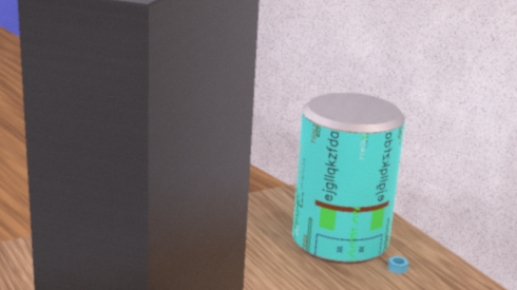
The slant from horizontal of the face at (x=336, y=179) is 90°.
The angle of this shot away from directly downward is 67°.
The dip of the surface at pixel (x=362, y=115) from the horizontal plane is 0°.
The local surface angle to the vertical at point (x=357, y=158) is 0°.
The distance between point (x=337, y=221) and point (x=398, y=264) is 55 millimetres.
